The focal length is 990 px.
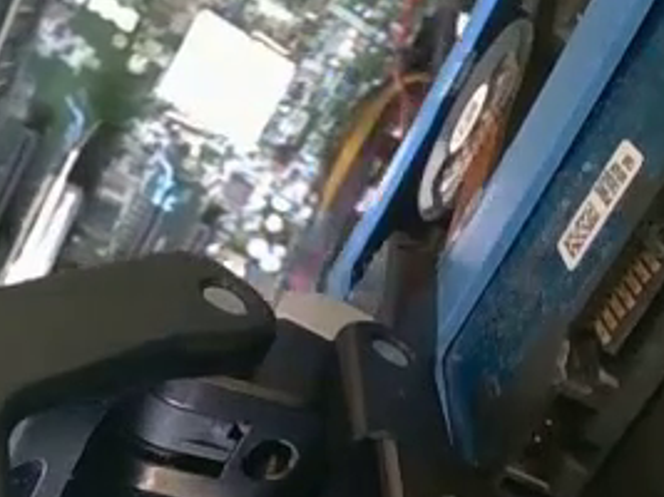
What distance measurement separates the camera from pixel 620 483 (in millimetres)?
103

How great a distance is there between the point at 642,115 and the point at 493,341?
32mm

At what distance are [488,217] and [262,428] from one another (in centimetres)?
4.8

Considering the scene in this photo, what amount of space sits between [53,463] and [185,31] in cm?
36.5

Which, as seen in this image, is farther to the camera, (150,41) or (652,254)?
(150,41)

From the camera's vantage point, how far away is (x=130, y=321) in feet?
0.33

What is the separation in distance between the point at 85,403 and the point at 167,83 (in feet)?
1.20

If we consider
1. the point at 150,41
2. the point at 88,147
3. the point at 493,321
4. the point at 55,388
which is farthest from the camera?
the point at 150,41

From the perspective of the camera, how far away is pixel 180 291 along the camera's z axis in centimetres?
10.7

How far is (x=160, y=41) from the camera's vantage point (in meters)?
0.44

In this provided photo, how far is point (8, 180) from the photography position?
469 mm

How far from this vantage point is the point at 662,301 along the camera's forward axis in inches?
3.90

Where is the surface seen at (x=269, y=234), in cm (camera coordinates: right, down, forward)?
(-2.8, -0.5, 47.3)

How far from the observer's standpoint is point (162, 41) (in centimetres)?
44.4

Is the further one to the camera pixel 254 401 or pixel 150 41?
pixel 150 41

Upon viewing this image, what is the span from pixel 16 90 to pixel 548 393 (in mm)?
393

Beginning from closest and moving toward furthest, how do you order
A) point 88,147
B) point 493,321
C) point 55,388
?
1. point 55,388
2. point 493,321
3. point 88,147

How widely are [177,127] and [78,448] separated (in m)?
0.37

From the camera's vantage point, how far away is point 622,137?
0.369 ft

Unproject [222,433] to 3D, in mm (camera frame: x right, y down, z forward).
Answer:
(-12, 20, 106)

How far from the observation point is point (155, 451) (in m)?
0.10

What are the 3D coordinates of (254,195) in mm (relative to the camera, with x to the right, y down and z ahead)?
(-34, -23, 467)

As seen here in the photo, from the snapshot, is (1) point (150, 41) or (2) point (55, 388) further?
(1) point (150, 41)
